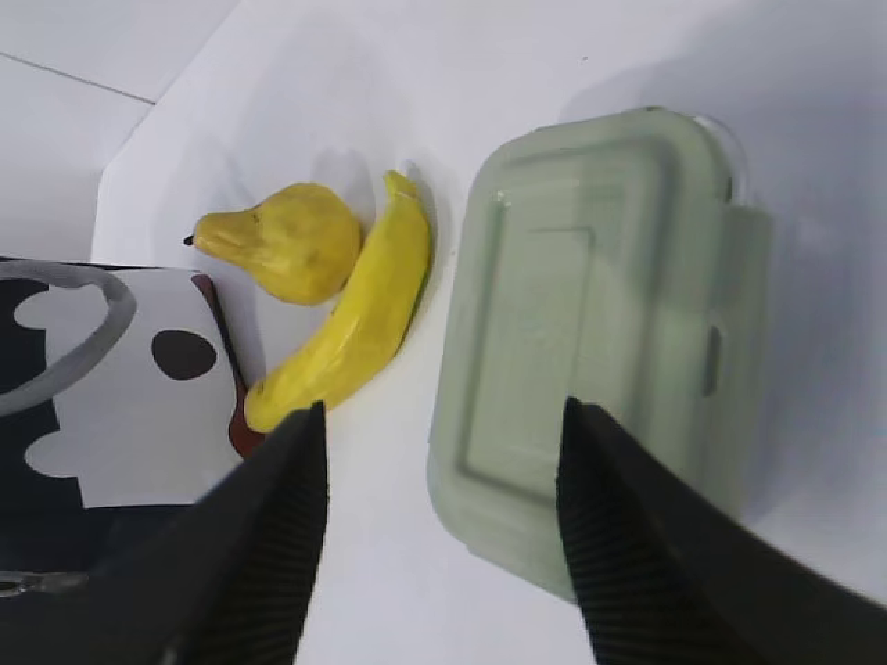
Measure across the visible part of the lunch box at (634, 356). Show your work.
Real span ~ 10.5 cm
Edge pixels: (447, 329), (758, 375)
Span in the image = sqrt((758 - 447)**2 + (375 - 329)**2) = 314 px
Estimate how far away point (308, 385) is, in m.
0.37
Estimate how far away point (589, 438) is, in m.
0.10
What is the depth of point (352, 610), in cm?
36.9
